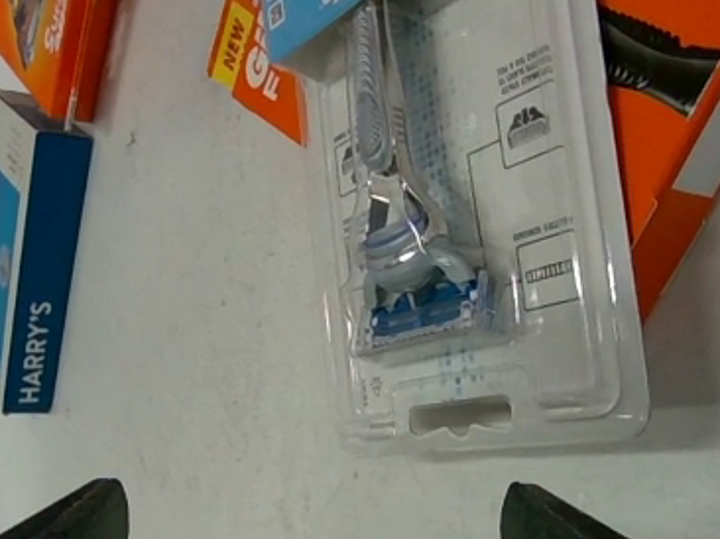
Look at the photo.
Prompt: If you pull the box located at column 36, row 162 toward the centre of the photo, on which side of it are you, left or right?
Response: right

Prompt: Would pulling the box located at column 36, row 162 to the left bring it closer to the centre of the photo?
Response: no

